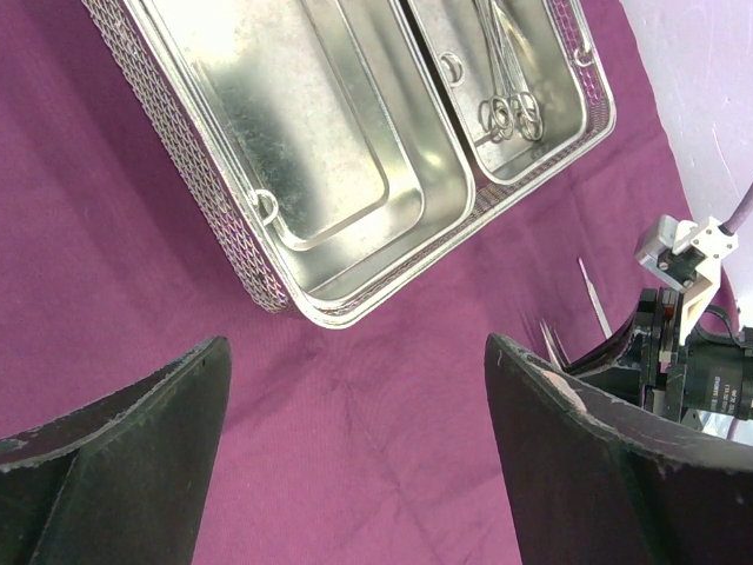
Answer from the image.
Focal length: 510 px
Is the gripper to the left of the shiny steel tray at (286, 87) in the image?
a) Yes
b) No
b
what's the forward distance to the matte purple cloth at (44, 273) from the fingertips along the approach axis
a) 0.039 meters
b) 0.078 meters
b
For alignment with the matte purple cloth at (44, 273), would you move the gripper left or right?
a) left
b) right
a
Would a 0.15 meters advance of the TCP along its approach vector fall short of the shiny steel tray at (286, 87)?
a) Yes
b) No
a
